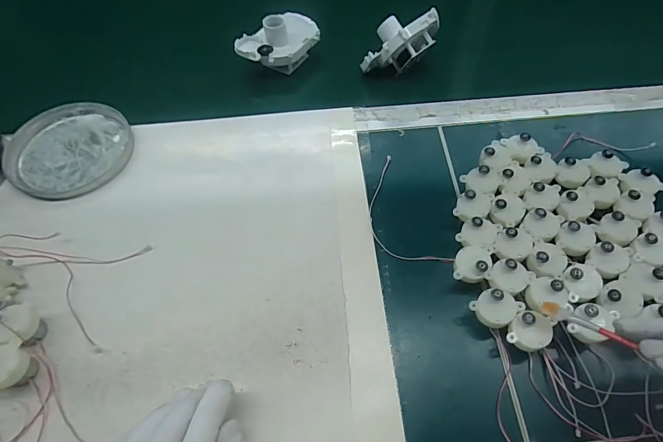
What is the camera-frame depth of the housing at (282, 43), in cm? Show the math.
Opposite edges: (236, 39), (300, 64)
Real span across the view ~ 8.9 cm
Span in the image = sqrt((300 - 236)**2 + (64 - 39)**2) = 69 px
Focal length ~ 370 px
Depth = focal length * real span / span in the image = 370 * 8.9 / 69 = 47.7 cm
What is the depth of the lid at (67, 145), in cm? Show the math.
Opposite edges: (3, 151), (133, 150)
Real span across the view ~ 15.0 cm
Span in the image = sqrt((133 - 3)**2 + (151 - 150)**2) = 130 px
Depth = focal length * real span / span in the image = 370 * 15.0 / 130 = 42.7 cm
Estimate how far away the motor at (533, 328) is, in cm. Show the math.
Opposite edges: (507, 331), (553, 331)
Real span across the view ~ 3.8 cm
Span in the image = 553 - 507 = 46 px
Depth = focal length * real span / span in the image = 370 * 3.8 / 46 = 30.6 cm
